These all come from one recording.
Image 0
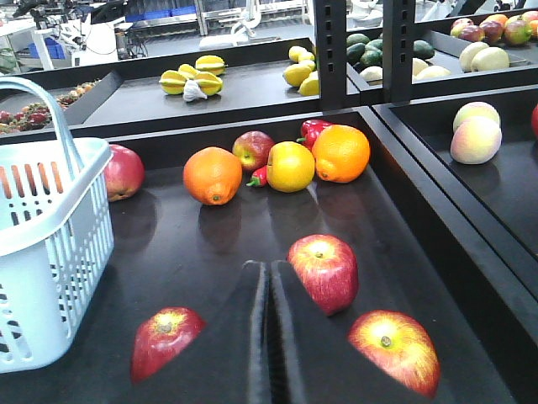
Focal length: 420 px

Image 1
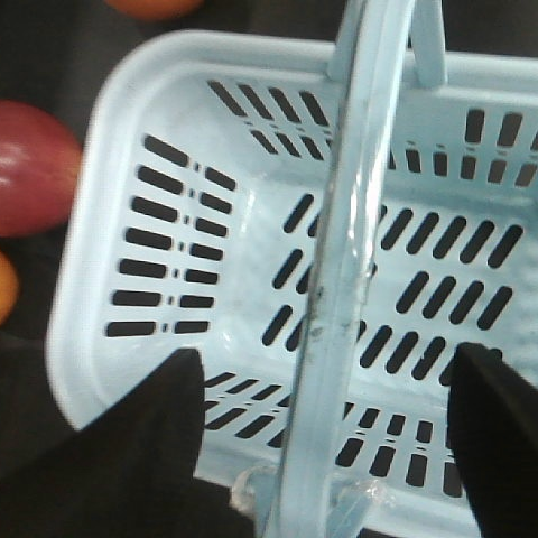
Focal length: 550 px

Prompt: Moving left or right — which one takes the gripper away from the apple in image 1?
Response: right

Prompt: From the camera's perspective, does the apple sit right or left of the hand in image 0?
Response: right

